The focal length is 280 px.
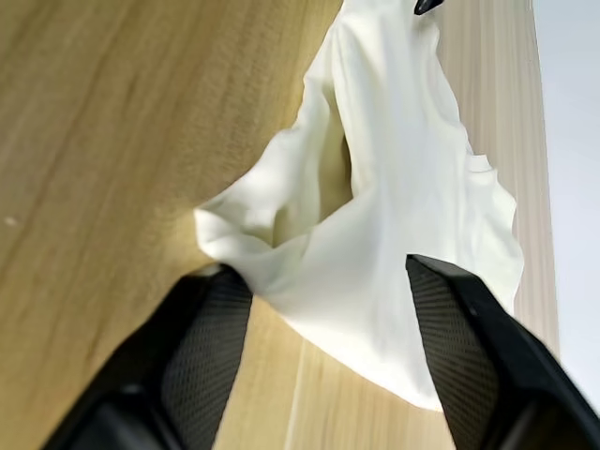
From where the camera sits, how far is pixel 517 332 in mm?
59

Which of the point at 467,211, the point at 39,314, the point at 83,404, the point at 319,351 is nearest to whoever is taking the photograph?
the point at 83,404

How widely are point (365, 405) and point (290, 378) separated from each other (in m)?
0.061

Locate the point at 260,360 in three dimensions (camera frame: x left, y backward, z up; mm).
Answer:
(17, -112, -47)

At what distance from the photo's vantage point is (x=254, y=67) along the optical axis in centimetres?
12.9

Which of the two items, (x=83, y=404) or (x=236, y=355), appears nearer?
(x=83, y=404)

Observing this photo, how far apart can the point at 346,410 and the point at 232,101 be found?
0.157m

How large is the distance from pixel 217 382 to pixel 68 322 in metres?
0.045

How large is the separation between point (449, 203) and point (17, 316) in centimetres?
25.3

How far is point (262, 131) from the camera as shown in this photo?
0.417 feet

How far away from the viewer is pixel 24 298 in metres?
0.073

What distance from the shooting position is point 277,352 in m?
0.119

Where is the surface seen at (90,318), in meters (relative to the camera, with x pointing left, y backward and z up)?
(0.060, -0.080, -0.022)

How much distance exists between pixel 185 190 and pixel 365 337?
10.1cm

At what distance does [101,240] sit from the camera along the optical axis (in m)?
0.082

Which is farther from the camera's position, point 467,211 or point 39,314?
point 467,211

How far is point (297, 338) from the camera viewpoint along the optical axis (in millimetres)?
124

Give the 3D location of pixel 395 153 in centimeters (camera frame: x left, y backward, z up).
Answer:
(-5.8, -18.2, 5.6)

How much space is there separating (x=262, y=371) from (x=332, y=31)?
6.81 inches

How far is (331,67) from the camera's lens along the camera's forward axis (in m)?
0.145

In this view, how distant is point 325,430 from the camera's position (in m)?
0.137

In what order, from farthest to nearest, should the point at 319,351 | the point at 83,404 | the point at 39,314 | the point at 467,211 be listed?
1. the point at 467,211
2. the point at 319,351
3. the point at 39,314
4. the point at 83,404

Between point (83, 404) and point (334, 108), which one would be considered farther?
point (334, 108)
